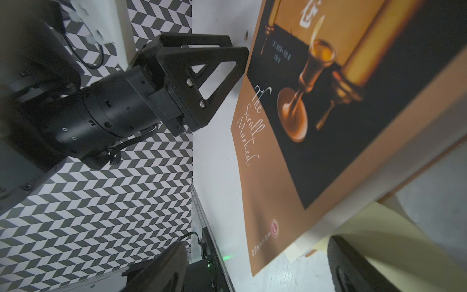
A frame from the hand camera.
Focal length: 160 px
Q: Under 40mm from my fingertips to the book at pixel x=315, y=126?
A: No
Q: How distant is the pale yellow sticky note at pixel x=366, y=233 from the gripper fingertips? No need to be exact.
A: About 6cm
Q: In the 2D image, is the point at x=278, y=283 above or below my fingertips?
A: Below
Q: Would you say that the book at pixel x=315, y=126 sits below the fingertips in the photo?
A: No
